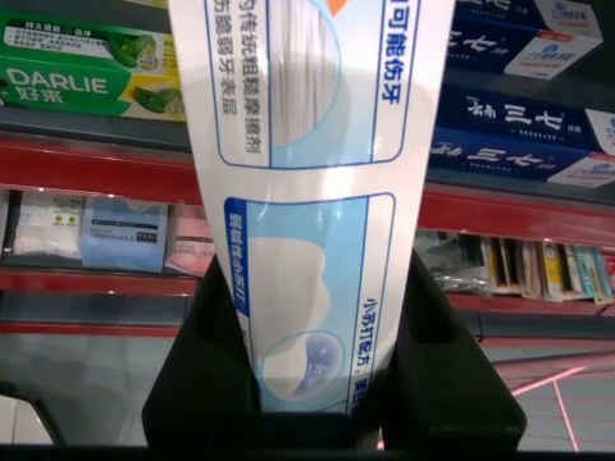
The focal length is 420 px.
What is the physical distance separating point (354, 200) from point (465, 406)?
0.125 ft

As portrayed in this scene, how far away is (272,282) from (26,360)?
3.746 feet

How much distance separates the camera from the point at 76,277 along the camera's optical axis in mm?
619

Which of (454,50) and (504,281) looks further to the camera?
(504,281)

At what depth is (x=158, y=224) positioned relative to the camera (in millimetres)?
630

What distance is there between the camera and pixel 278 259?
65mm

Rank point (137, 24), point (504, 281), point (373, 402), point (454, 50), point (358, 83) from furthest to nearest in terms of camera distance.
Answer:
point (504, 281) > point (454, 50) > point (137, 24) > point (373, 402) > point (358, 83)

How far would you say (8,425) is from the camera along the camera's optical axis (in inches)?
30.20

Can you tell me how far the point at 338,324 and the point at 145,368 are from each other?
108.4 centimetres

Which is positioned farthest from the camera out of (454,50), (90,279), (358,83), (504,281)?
(504,281)

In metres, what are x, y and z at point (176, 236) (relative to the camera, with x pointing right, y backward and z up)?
(-0.208, -0.643, -0.011)

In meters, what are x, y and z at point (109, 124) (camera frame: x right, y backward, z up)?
(-0.133, -0.271, 0.071)

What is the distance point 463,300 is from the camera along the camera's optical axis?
0.861 m

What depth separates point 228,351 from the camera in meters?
0.079

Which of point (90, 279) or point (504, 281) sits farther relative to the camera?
point (504, 281)

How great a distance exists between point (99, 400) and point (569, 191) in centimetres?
104.4

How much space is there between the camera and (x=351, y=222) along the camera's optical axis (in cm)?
6.3

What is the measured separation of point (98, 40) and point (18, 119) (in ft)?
0.245

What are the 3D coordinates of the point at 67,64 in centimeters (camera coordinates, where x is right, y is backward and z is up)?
(-13.8, -22.9, 9.5)

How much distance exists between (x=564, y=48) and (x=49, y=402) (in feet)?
3.803

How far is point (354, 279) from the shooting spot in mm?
68

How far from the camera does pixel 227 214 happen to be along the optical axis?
0.207 ft
